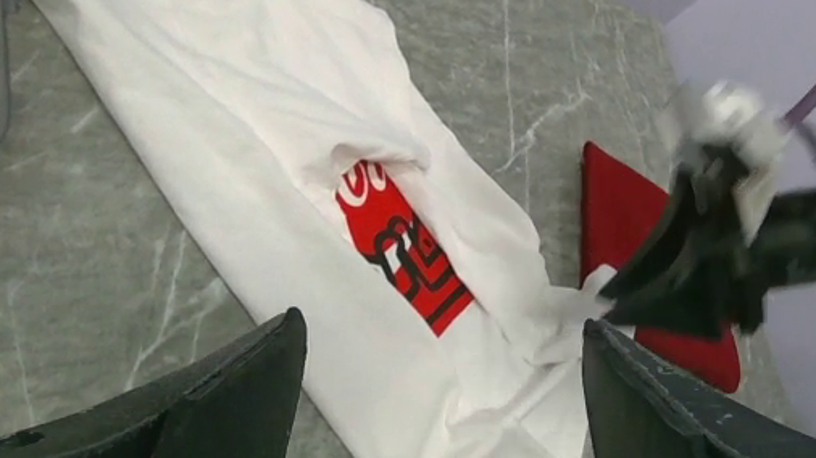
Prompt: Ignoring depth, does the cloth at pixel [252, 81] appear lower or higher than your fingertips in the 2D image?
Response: higher

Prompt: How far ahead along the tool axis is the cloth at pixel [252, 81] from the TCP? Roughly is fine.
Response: 320 mm

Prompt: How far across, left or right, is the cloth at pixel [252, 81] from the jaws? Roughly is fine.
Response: left: 160 mm

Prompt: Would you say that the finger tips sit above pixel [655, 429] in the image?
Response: yes

